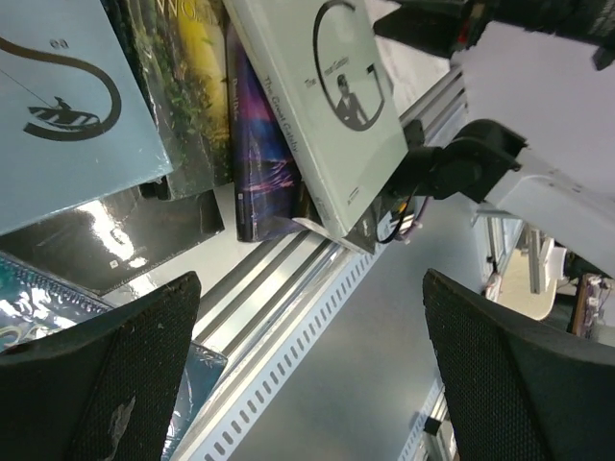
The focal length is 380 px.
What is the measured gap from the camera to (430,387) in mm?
681

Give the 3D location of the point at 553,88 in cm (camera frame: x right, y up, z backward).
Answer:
(39.3, 23.3, -60.6)

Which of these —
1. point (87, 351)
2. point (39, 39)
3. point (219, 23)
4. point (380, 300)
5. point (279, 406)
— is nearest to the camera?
point (87, 351)

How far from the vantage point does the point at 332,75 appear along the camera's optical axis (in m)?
0.29

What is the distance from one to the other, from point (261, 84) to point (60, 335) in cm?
20.7

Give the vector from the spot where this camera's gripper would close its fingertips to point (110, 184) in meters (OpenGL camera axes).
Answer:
(-0.097, 0.041, -0.033)

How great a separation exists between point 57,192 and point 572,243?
17.33 inches

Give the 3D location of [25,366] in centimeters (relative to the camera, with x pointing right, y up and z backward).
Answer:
(-4.8, -2.3, -6.2)

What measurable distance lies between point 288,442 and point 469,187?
0.33 m

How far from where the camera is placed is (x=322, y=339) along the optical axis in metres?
0.42

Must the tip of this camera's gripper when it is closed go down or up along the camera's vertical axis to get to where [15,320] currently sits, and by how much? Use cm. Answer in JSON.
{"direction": "down", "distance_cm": 2.2}

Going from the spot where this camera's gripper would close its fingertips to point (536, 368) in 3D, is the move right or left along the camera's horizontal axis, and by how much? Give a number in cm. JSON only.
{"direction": "right", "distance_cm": 4.4}

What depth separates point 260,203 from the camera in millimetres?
272

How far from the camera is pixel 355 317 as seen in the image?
468 mm

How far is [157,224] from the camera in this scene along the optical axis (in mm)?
244

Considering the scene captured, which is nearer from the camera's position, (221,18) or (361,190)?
(221,18)

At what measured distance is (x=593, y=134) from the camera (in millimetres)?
615

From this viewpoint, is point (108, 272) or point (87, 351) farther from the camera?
point (108, 272)

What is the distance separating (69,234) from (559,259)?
1.37m

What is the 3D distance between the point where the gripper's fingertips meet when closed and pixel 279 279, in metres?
0.22

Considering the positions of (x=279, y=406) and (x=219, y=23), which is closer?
(x=219, y=23)

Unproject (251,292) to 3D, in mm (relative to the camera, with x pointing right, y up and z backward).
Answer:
(-55, -54, -338)

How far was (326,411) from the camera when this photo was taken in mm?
438

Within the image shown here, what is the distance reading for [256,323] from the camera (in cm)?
34.5

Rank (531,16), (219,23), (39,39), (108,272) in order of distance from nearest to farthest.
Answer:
(39,39)
(108,272)
(219,23)
(531,16)

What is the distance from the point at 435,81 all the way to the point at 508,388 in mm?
602
